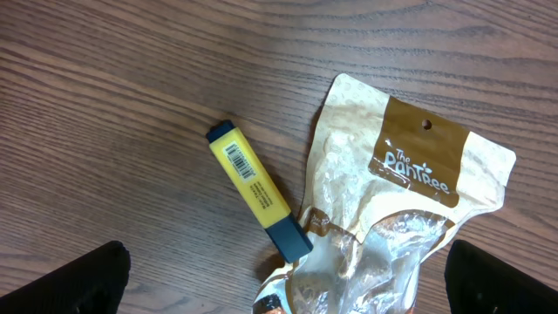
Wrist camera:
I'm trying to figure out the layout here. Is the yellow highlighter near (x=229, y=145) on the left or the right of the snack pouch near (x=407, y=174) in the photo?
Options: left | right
left
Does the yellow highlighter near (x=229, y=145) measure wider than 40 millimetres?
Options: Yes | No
No
